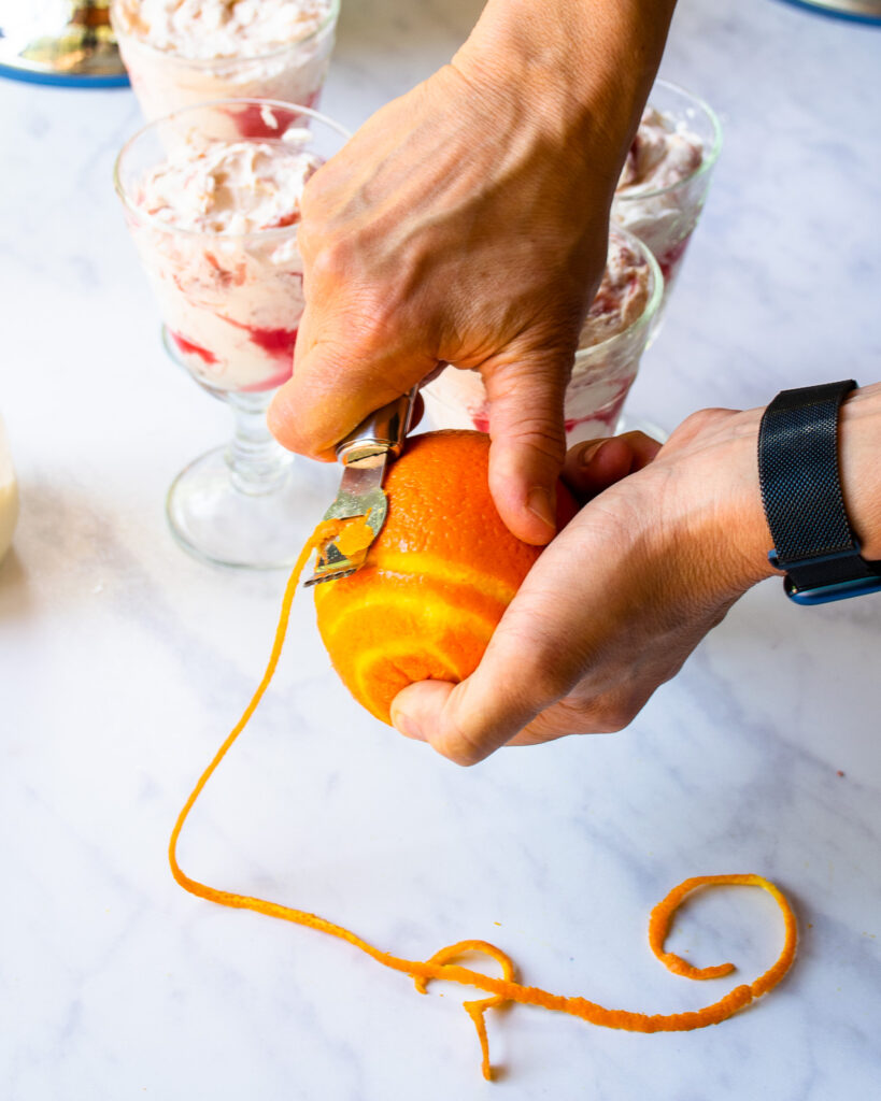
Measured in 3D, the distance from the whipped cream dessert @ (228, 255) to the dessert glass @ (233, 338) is 35 millimetres.
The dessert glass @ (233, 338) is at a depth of 543 millimetres.
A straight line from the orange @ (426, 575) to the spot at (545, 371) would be 71 millimetres long.
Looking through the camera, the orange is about 438 millimetres away.
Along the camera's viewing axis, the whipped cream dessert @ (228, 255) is 516 millimetres out.
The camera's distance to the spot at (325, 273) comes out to 467 millimetres.
